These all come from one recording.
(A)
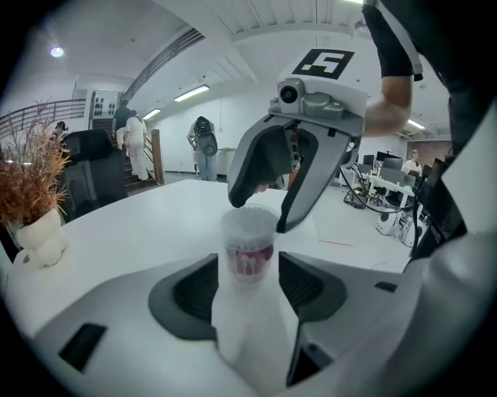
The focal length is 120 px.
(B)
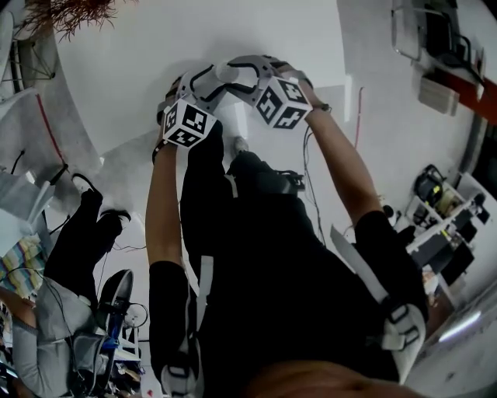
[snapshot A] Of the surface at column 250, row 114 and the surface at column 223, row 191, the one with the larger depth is the surface at column 250, row 114.
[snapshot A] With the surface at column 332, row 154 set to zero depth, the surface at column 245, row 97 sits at 2.209 meters.
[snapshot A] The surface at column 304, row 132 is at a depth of 0.110 meters.
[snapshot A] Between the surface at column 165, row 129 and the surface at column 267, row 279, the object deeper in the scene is the surface at column 165, row 129.
